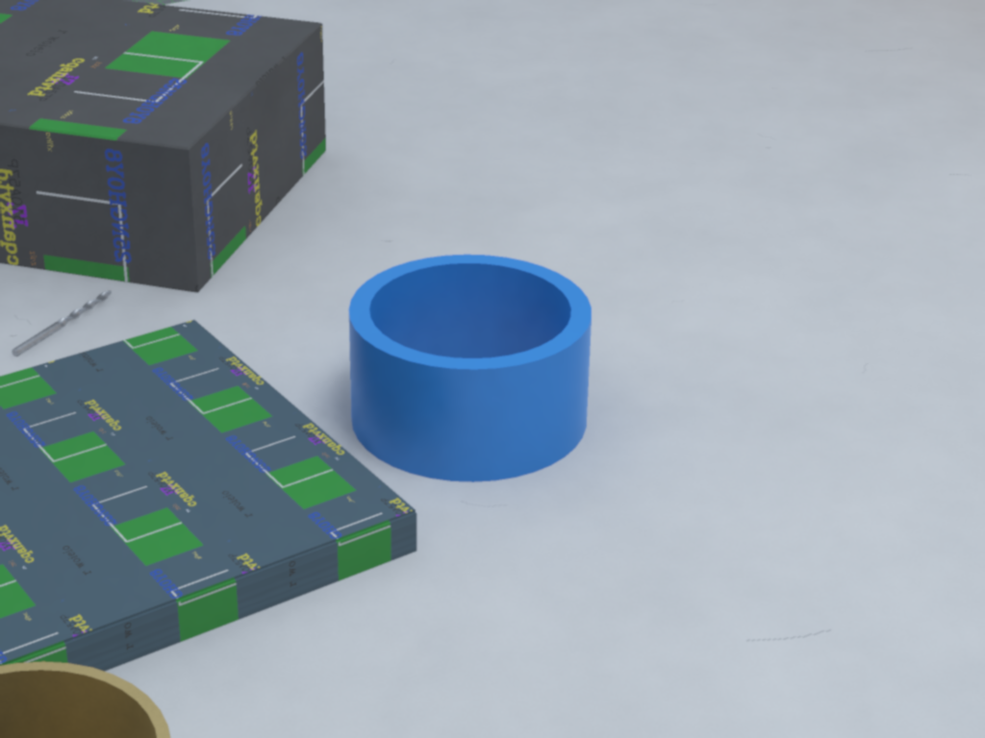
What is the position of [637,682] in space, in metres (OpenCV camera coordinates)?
(0.046, 0.099, 0.602)

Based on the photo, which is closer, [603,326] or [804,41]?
[603,326]

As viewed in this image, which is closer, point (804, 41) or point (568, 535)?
point (568, 535)

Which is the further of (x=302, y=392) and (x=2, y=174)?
(x=2, y=174)

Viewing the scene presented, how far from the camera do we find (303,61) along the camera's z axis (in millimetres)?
908

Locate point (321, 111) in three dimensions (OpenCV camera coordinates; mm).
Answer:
(-85, -128, 944)

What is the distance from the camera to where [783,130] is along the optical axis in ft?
3.261

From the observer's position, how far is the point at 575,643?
61.9 centimetres

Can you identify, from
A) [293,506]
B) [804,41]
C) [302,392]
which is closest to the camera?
[293,506]

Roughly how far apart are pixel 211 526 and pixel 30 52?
13.20 inches

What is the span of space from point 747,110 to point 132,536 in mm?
497

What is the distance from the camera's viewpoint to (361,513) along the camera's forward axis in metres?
0.651

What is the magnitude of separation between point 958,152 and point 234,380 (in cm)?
43.2

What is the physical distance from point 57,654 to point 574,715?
0.529ft

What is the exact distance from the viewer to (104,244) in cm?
82.6

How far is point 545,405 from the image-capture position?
0.695 m

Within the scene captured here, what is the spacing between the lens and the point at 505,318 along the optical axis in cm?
75.8

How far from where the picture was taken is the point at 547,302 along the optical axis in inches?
29.15

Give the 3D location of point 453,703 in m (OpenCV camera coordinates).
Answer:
(-0.012, 0.104, 0.592)

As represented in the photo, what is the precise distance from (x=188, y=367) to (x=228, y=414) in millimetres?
40

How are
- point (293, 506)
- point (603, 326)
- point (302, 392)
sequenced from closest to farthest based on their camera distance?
point (293, 506)
point (302, 392)
point (603, 326)

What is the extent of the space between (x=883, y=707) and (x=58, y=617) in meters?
0.260

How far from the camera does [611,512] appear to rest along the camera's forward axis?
68.4 cm
